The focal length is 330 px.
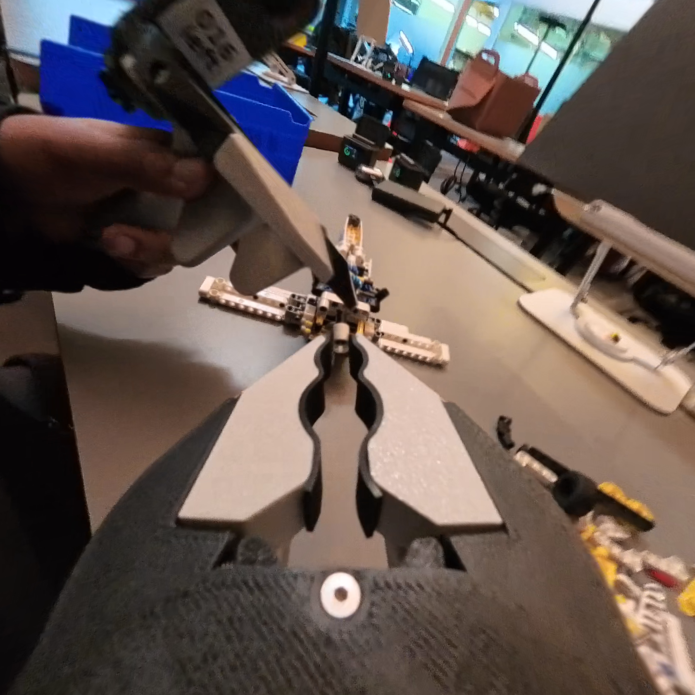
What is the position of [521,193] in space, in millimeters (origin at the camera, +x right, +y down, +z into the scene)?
(885, -778, 1760)

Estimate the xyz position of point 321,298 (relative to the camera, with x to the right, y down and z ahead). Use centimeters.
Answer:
(-1.9, -3.5, 24.5)

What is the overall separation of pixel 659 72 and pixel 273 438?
1.895ft

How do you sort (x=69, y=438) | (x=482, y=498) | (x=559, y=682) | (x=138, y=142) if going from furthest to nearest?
(x=69, y=438), (x=138, y=142), (x=482, y=498), (x=559, y=682)

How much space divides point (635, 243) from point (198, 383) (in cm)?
45.9

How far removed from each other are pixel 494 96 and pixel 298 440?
247.2 centimetres

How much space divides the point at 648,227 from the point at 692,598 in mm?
346

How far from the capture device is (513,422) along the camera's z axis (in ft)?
0.971

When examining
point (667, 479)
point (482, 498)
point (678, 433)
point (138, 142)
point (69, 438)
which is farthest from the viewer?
point (678, 433)

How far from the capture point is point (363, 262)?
1.014 ft

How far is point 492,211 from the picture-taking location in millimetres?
1860

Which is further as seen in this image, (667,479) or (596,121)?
(596,121)

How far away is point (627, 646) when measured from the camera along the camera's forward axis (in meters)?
0.046

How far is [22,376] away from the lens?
270 mm

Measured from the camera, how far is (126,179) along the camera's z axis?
0.156 m

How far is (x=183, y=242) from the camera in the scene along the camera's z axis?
149 millimetres

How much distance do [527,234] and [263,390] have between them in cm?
403.9

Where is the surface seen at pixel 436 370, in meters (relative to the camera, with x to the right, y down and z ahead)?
(0.084, 0.023, 0.317)

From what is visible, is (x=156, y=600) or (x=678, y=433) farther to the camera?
(x=678, y=433)

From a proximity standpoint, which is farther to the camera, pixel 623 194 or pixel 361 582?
pixel 623 194

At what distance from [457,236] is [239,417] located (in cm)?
64.2

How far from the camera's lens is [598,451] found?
30.3 centimetres

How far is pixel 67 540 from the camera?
141 millimetres
